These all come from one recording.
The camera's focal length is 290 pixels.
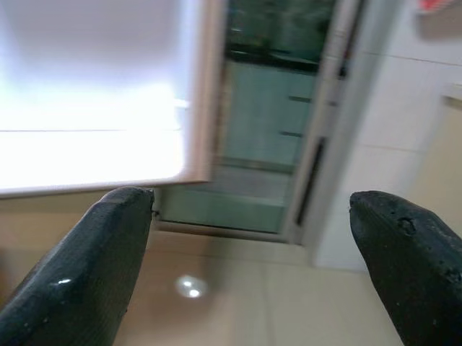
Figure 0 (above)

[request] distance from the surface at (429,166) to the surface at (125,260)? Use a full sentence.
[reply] The real-world distance between the surface at (429,166) and the surface at (125,260) is approximately 104.2 centimetres.
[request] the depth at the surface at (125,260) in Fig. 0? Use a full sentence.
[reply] The scene depth at the surface at (125,260) in Fig. 0 is 7.5 centimetres.
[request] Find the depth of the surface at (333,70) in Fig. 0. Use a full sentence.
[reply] In camera coordinates, the surface at (333,70) in Fig. 0 has a depth of 105.8 centimetres.
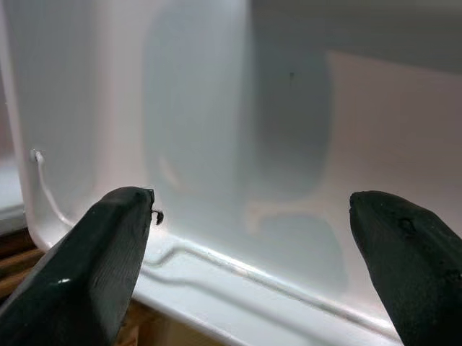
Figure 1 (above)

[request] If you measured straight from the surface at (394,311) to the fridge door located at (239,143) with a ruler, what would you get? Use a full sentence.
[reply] The distance of the surface at (394,311) from the fridge door located at (239,143) is about 14.8 centimetres.
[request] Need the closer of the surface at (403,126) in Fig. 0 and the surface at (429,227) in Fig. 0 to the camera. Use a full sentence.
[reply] Looking at the surface at (403,126) in Fig. 0 and the surface at (429,227) in Fig. 0, what sits nearer the lens is the surface at (429,227) in Fig. 0.
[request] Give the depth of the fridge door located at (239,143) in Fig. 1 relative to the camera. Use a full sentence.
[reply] In camera coordinates, the fridge door located at (239,143) in Fig. 1 has a depth of 20.9 centimetres.
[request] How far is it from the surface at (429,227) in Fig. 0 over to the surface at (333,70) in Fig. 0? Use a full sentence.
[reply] In the real scene, the surface at (429,227) in Fig. 0 and the surface at (333,70) in Fig. 0 are separated by 110.8 centimetres, point to point.
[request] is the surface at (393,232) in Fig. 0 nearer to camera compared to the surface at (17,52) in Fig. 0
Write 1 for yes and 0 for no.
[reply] 1
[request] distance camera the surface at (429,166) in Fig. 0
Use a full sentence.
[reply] As far as I can tell, the surface at (429,166) in Fig. 0 is 89.8 centimetres from the camera.
